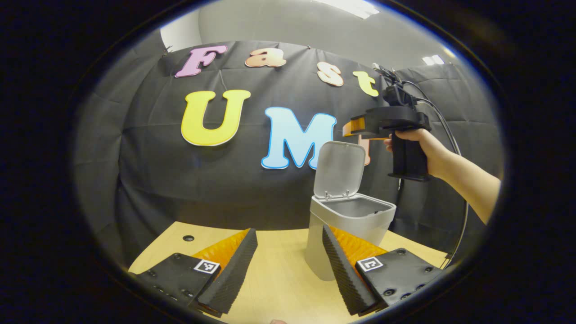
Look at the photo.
[request] How far from the camera would you say the grey desktop bin located at (348, 225) is?
A) 11.0 in B) 21.5 in C) 82.7 in D) 42.1 in
[reply] A
[request] From the camera, how far is the spot at (205, 194)?
A) 25.0 in B) 87.9 in C) 57.8 in D) 38.0 in
[reply] A
[request] Is the spot at (195, 82) less than 10 in away from where the picture was taken?
A) No B) Yes
[reply] A
[request] What is the depth value of the spot at (380, 239)?
A) 12.9 in B) 22.8 in C) 7.4 in D) 4.2 in
[reply] A
[request] The spot at (231, 262) closer than the spot at (335, 114)?
A) Yes B) No
[reply] A
[request] What's the depth to the spot at (370, 77)?
A) 110.0 in B) 35.2 in C) 62.3 in
[reply] B
[request] The spot at (350, 101): more than 80 in from the lens or not?
A) No B) Yes
[reply] A
